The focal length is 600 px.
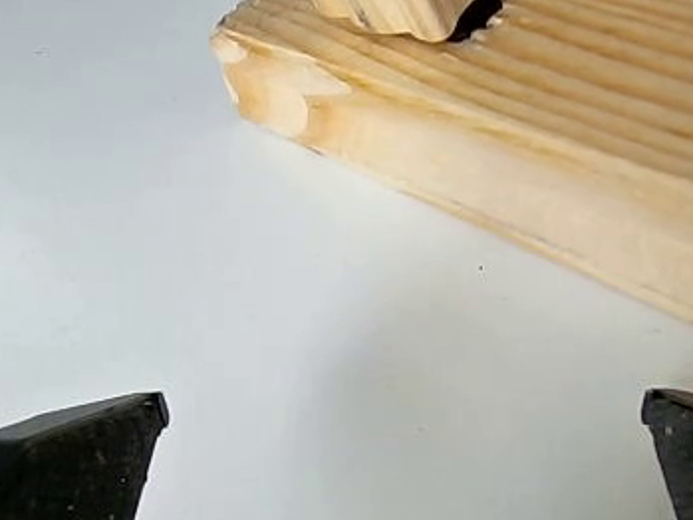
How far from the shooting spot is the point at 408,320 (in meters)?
0.132

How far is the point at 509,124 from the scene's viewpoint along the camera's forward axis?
4.79 inches

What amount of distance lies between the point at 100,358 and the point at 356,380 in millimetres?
68

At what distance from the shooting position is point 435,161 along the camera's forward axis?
0.464 feet

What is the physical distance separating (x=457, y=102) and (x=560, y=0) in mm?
36

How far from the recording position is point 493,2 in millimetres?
139

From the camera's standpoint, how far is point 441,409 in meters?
0.114

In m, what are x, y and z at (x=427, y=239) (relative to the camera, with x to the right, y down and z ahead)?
(0.020, -0.005, 0.147)

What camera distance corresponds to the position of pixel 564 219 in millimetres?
123

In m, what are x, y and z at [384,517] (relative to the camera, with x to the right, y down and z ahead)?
(0.007, 0.046, 0.103)

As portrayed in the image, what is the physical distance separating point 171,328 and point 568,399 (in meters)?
0.096

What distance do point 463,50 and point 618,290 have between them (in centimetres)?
6.1

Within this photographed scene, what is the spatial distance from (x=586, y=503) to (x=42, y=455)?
81mm

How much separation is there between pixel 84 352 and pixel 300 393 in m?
0.063

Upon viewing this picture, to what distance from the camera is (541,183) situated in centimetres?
12.2

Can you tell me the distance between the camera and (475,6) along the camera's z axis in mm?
137

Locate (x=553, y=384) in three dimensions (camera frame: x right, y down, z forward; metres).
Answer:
(0.040, 0.024, 0.111)

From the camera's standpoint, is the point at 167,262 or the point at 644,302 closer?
the point at 644,302

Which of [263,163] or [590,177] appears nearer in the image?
[590,177]

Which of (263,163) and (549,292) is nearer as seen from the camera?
(549,292)

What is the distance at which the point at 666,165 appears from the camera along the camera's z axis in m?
0.105
